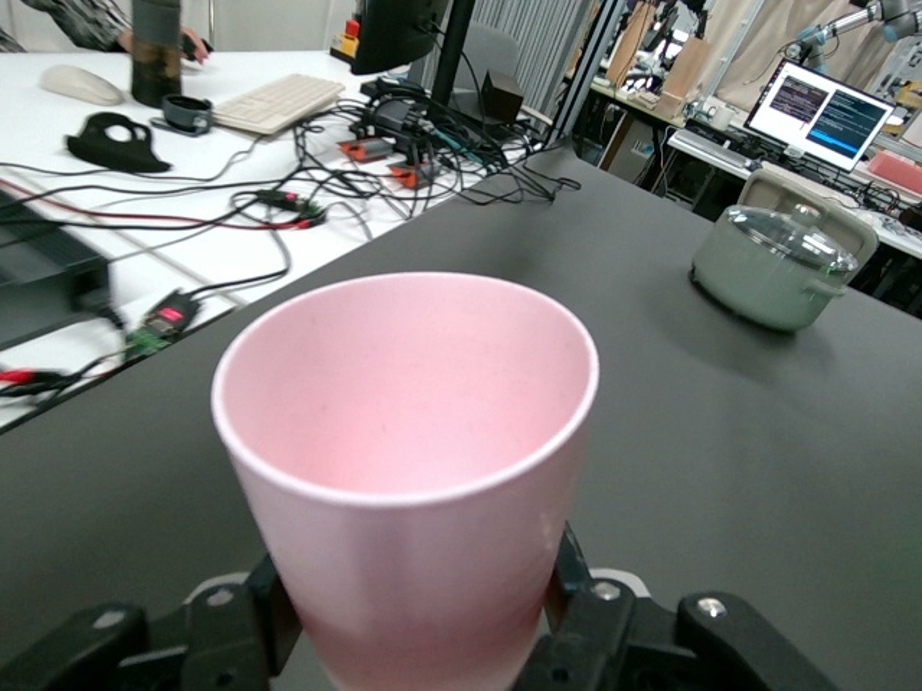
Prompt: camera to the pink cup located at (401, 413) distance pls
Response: It's about 15.0 cm away.

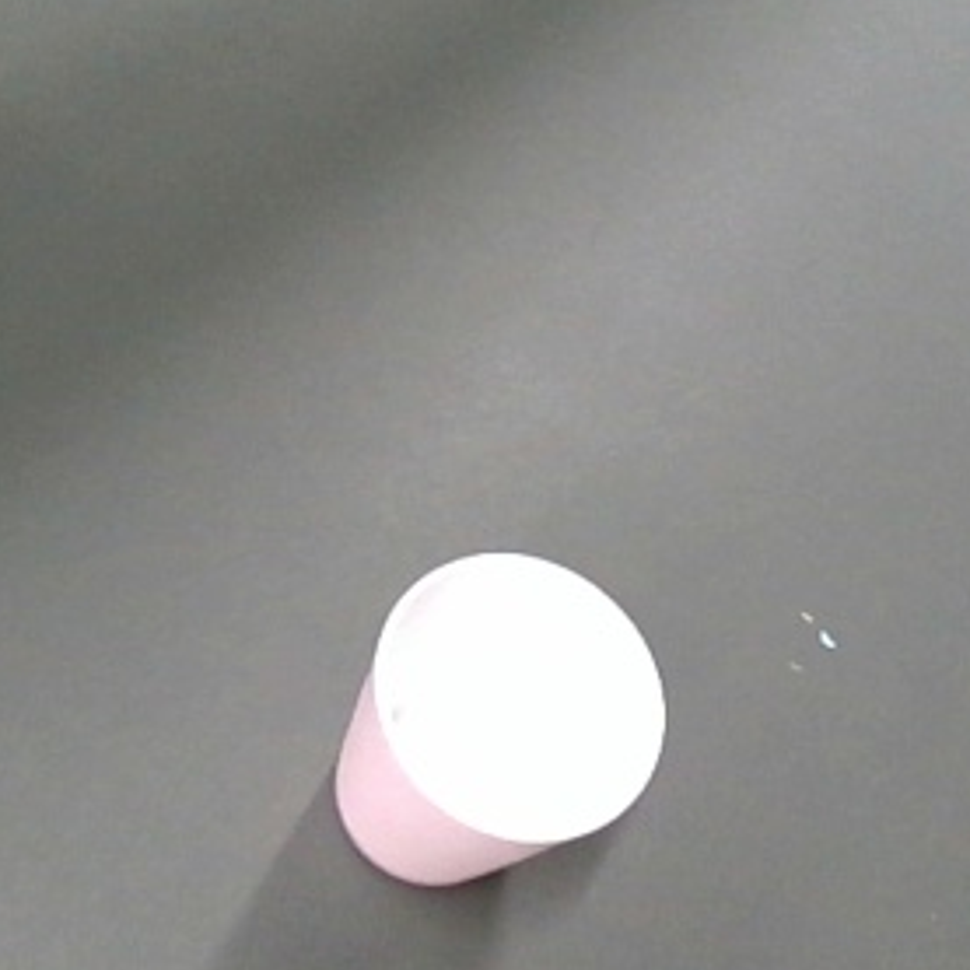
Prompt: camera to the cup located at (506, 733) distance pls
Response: It's about 33.0 cm away.

